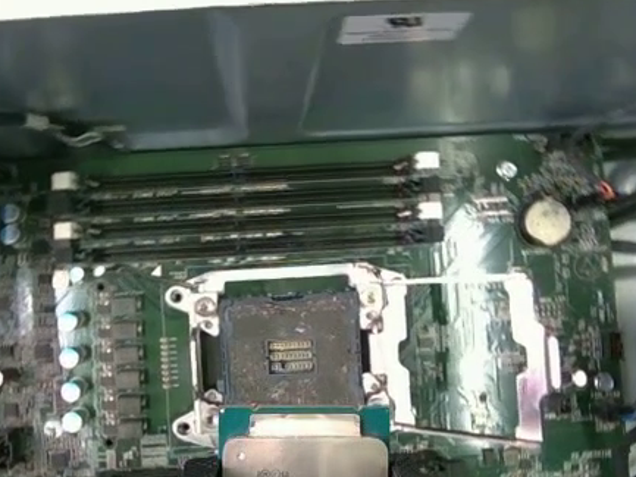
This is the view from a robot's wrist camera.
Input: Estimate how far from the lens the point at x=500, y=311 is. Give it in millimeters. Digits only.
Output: 258
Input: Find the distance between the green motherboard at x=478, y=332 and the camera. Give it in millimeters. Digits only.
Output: 256
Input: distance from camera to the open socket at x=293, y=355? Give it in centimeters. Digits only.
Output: 24.6
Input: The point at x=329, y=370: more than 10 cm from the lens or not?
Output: yes
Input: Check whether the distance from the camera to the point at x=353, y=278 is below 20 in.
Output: yes
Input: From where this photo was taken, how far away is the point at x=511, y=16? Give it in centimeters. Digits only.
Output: 14.2
